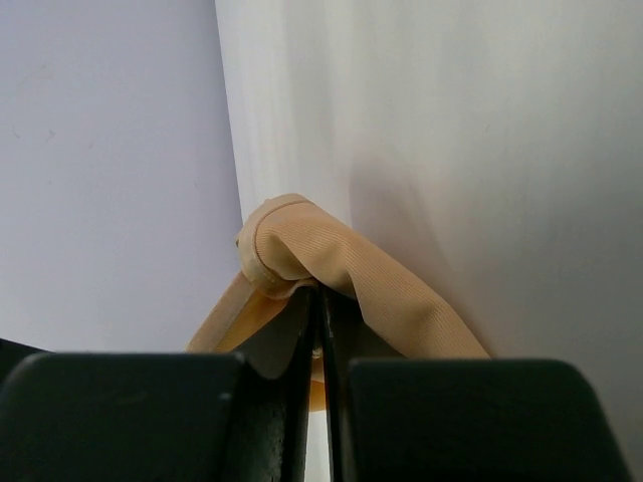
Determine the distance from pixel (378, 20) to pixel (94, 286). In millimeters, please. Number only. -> 521
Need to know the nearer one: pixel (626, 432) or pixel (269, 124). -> pixel (626, 432)
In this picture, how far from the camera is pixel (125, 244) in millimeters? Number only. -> 512
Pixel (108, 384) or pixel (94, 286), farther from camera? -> pixel (94, 286)
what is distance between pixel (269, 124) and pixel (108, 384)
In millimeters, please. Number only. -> 256
